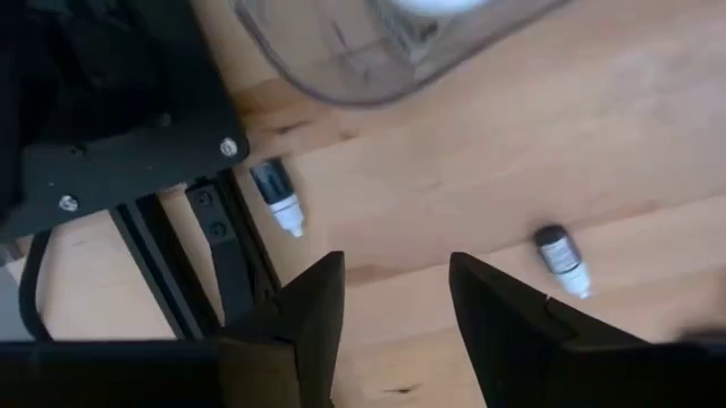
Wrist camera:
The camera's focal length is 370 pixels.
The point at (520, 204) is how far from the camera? 0.220 metres
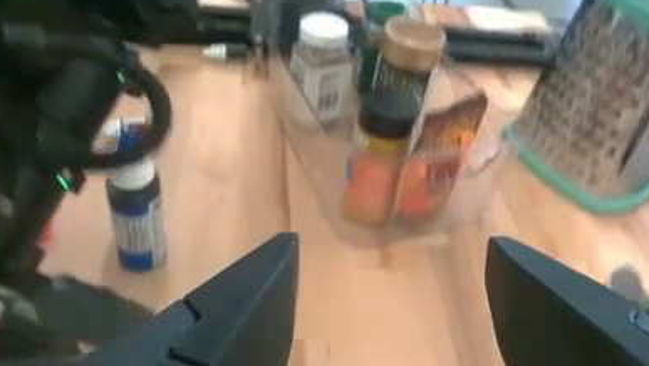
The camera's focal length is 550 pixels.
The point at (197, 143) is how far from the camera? 0.523 metres
